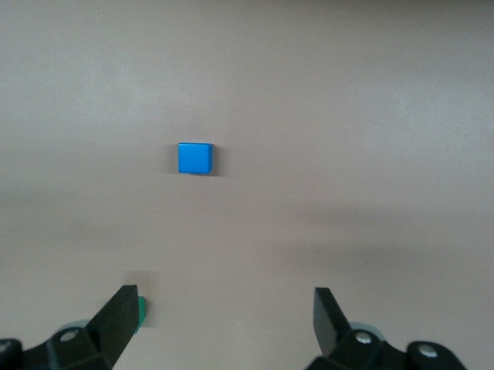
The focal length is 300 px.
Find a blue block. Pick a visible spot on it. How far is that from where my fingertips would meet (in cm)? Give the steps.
Where the fingertips would meet: at (229, 294), depth ≈ 16.4 cm
Blue block: at (194, 154), depth ≈ 47.4 cm
Forward = object depth - fingertip depth = 47.4 - 16.4 = 31.0 cm
Right of the fingertips ≈ -7.5 cm
Down from the fingertips ≈ -11.0 cm
Distance = √(forward² + right² + down²) = √(31.0² + (-7.5)² + (-11.0)²) = 33.7 cm
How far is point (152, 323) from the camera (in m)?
0.588
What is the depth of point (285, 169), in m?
0.540
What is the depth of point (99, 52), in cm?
50.4
